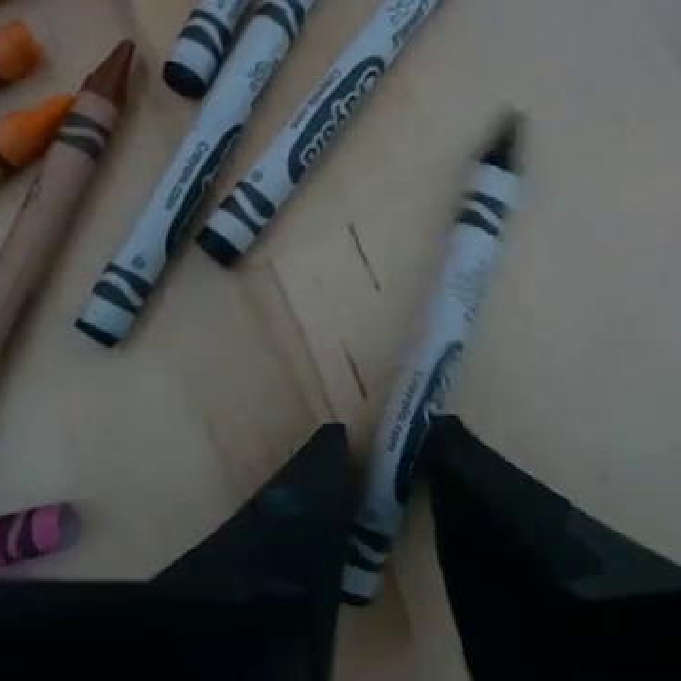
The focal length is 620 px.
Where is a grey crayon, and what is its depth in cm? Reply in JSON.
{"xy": [494, 188], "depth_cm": 10.5}
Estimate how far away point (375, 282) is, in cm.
10.8
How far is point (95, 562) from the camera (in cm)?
10.4
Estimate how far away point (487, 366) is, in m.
0.11
